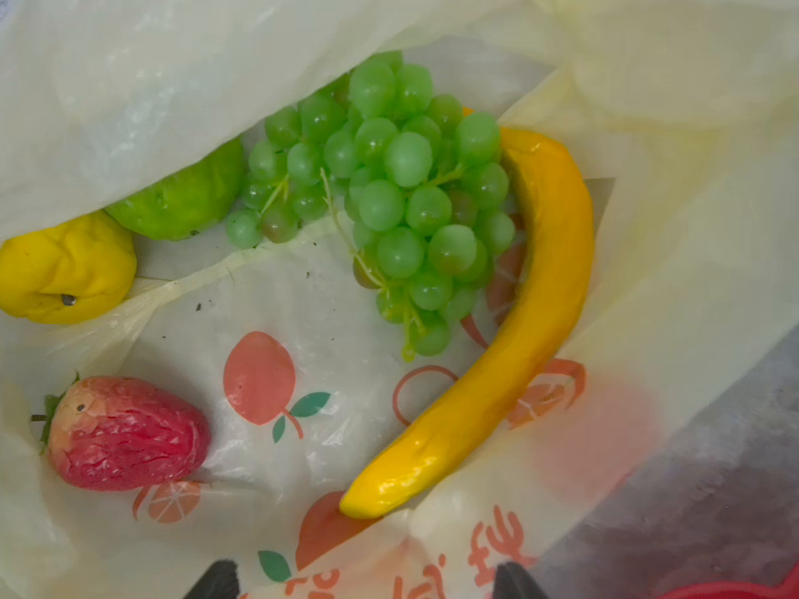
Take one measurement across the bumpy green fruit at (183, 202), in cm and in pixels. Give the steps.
Actual size ≈ 5.8 cm
Edge pixels: (132, 230), (244, 170)
Size in the image = √((244 - 132)² + (230 - 170)²) = 127 px
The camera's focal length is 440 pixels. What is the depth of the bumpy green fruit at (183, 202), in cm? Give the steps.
Depth = focal length · actual size / size in the image = 440 · 5.8 / 127 = 20.1 cm
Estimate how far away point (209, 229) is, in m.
0.24
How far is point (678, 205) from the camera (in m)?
0.14
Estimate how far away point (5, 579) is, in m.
0.17
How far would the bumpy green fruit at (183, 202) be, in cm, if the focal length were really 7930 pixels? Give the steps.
Depth = focal length · actual size / size in the image = 7930 · 5.8 / 127 = 362.2 cm
